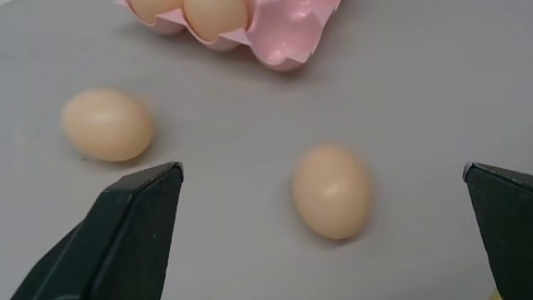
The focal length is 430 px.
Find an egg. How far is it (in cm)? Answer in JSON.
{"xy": [332, 183], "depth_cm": 19.7}
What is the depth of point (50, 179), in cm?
22.7
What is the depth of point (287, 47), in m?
0.282
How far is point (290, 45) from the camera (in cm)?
28.2
